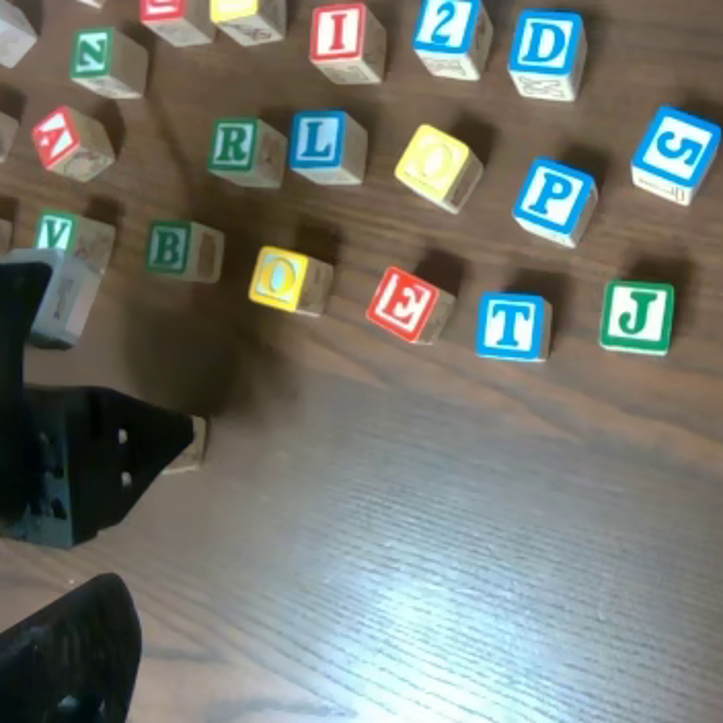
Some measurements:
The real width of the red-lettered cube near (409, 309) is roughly 3.7 centimeters.
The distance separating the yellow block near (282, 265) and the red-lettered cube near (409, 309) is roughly 7.5 centimeters.
